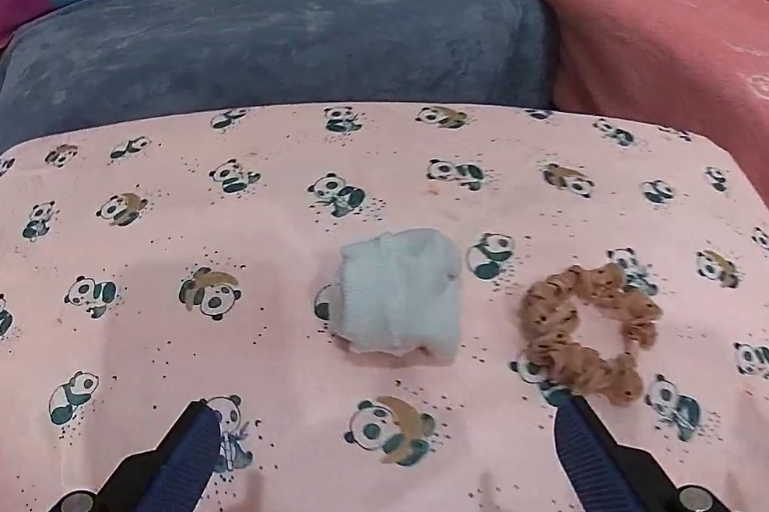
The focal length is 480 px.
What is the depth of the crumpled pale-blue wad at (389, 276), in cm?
19.3
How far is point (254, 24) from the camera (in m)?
0.443
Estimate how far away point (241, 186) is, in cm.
27.6
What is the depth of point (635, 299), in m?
0.220
